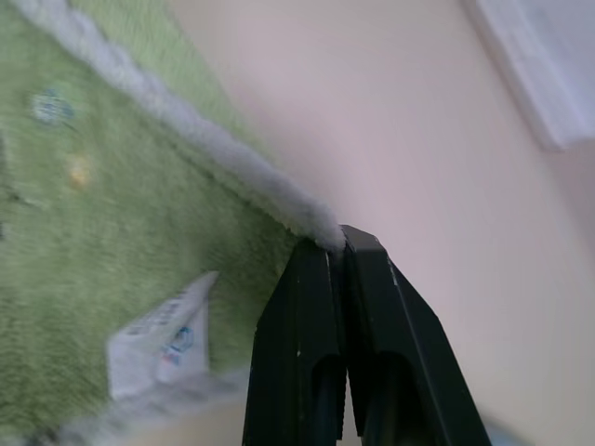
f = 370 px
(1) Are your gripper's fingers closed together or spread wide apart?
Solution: Closed together
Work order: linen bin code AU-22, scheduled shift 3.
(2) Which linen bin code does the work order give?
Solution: AU-22
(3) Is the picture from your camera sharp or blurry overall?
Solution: The picture is blurry overall, with the scene looking soft and out of focus.
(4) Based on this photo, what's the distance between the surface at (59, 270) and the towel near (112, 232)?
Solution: 0.017 m
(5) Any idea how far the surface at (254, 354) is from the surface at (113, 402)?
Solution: 0.056 m
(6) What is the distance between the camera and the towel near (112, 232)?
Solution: 0.102 m
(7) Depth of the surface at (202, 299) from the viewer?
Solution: 0.101 m
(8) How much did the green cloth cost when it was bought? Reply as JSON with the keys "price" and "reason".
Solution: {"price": null, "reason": "can't tell the price from the photo"}
